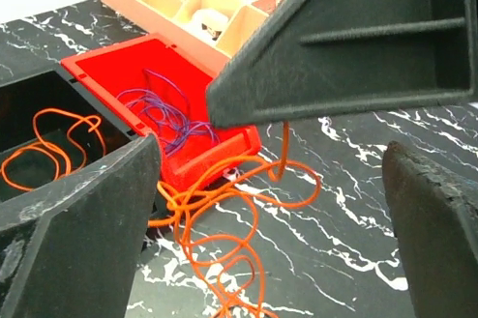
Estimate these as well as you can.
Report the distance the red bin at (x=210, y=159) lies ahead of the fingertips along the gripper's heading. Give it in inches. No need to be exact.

5 in

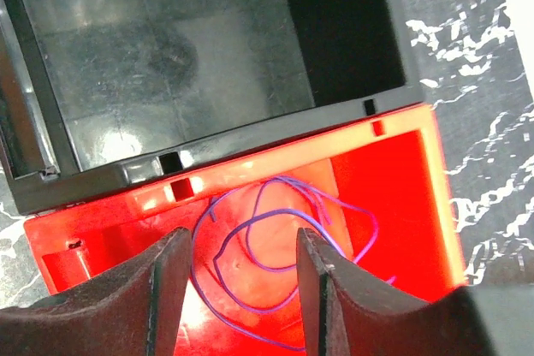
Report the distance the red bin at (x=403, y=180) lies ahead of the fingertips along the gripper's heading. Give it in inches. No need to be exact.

2 in

